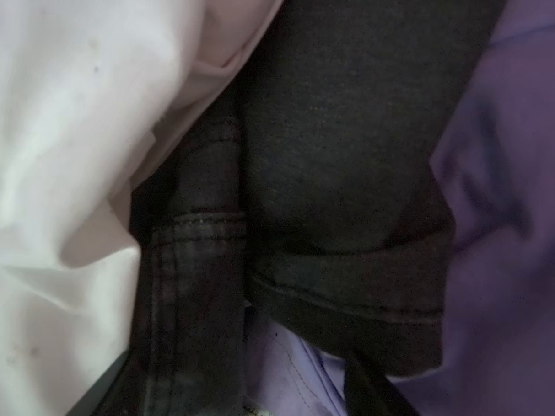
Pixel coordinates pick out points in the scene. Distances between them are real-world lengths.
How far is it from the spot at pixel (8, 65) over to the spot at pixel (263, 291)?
It's about 9.7cm.
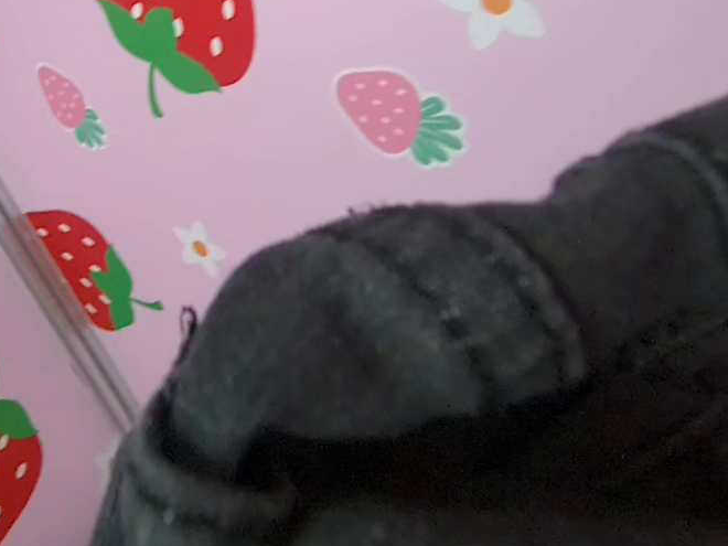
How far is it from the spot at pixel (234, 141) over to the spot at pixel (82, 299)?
It's about 39.2cm.
